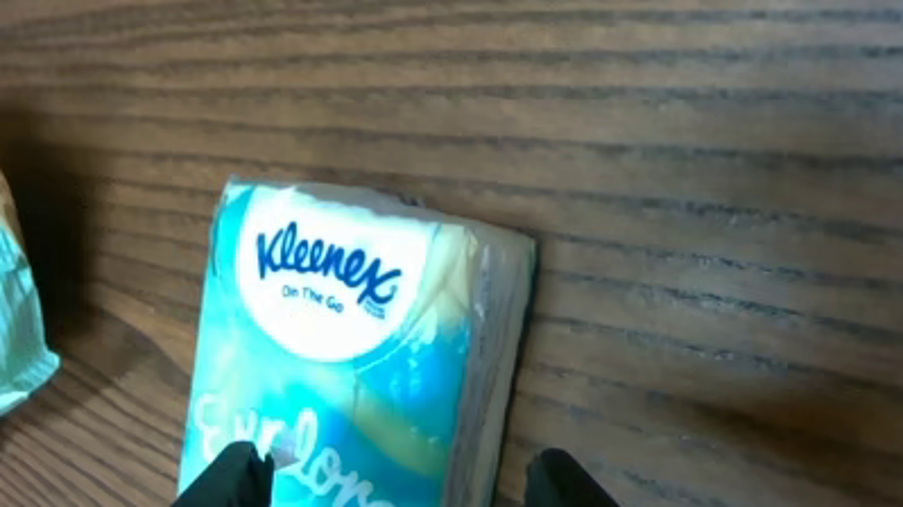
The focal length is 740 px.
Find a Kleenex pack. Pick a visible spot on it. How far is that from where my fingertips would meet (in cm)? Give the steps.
Where the fingertips would meet: at (417, 483), depth ≈ 9.5 cm
Kleenex pack: at (367, 288), depth ≈ 11.1 cm
Forward = object depth − fingertip depth = 11.1 − 9.5 = 1.6 cm
Right of the fingertips ≈ -0.8 cm
Down from the fingertips ≈ -2.4 cm
Distance = √(forward² + right² + down²) = √(1.6² + (-0.8)² + (-2.4)²) = 3.0 cm
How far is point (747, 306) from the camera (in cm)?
11.1
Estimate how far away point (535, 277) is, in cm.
12.7
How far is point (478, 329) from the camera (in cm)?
11.1
